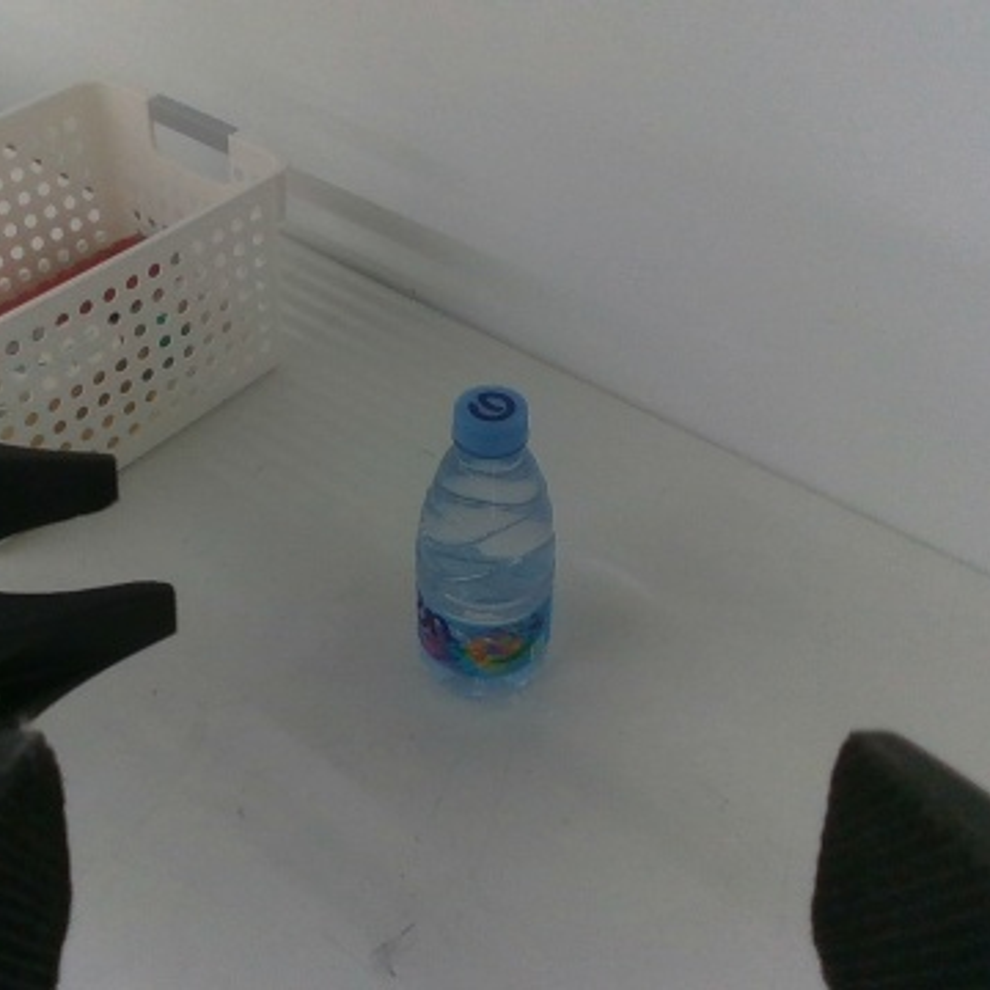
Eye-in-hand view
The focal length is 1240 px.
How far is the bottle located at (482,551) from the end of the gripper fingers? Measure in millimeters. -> 409 mm
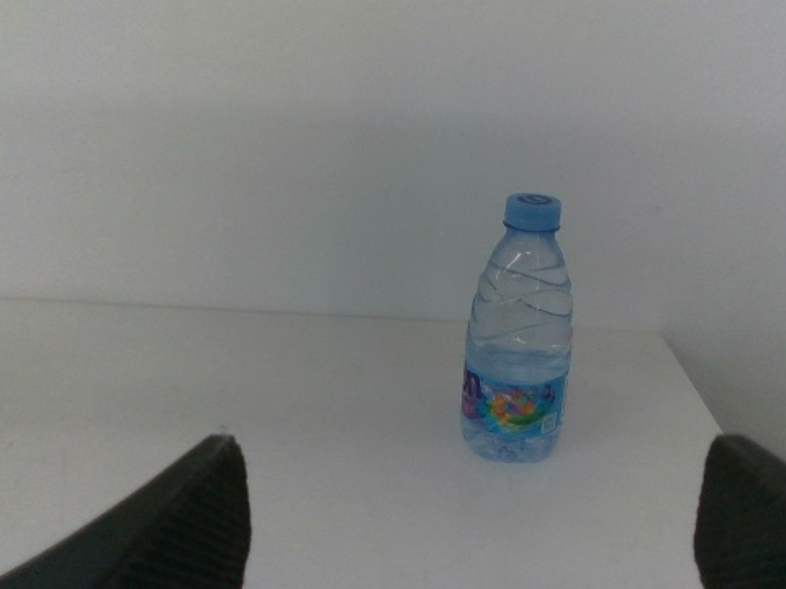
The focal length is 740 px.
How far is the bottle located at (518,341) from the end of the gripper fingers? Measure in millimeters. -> 322 mm
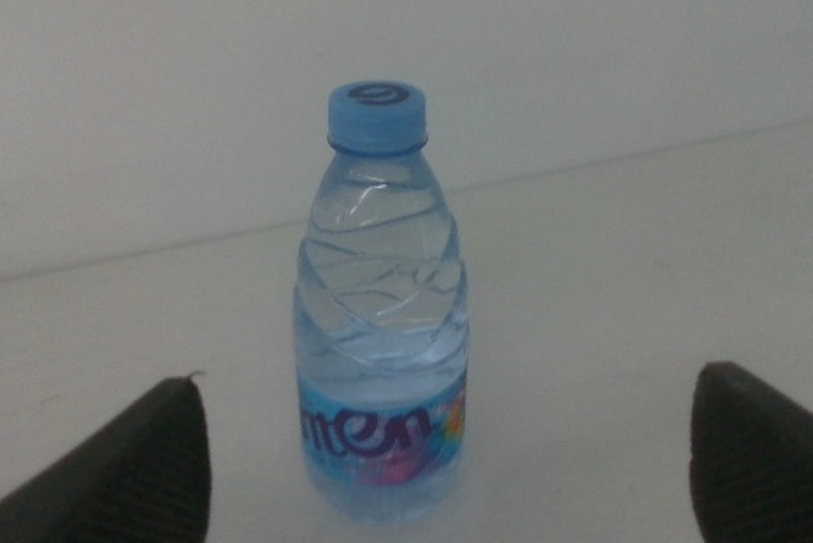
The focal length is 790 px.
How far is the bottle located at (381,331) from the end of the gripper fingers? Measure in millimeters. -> 131 mm
